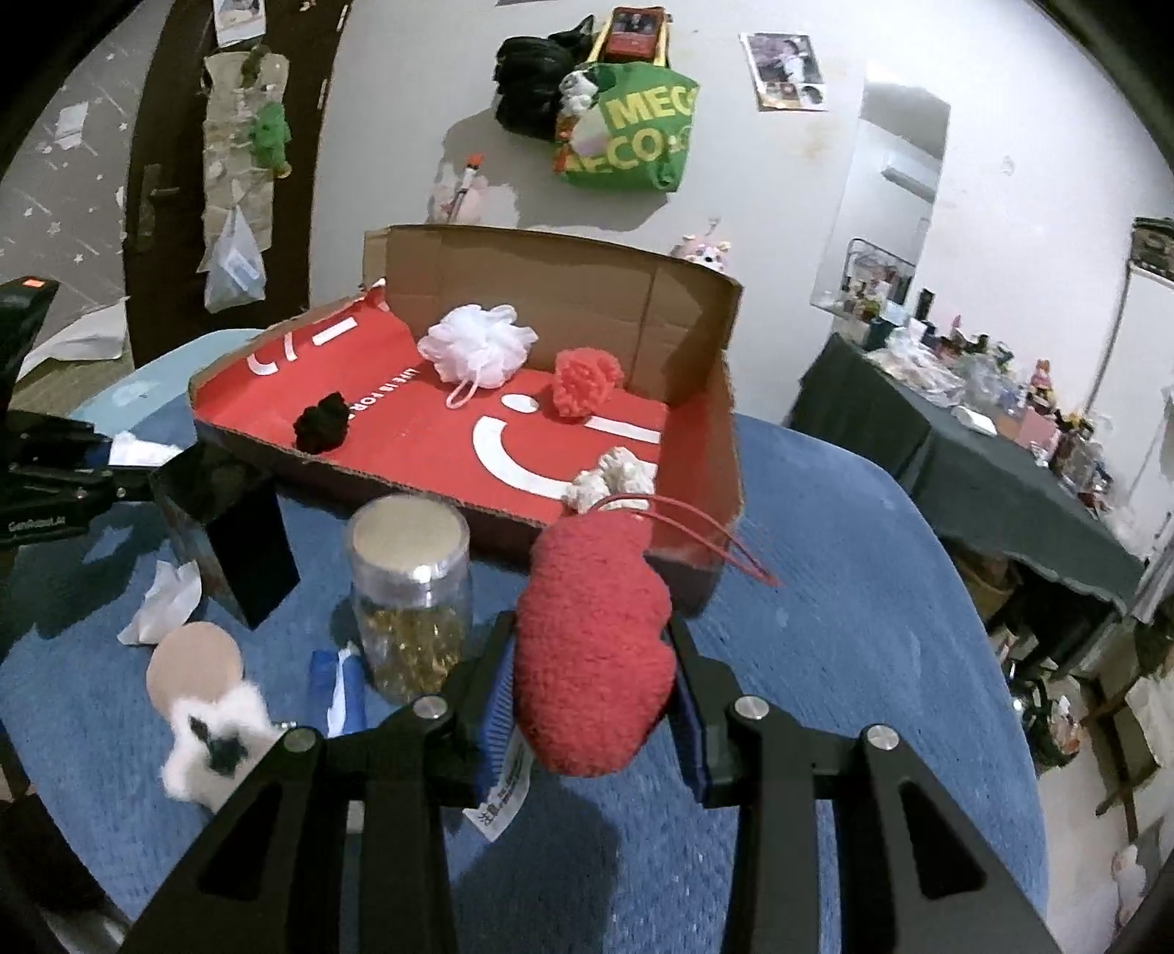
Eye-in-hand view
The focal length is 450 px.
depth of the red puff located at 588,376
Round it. Close to 13 in.
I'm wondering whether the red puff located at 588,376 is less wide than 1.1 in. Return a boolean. False
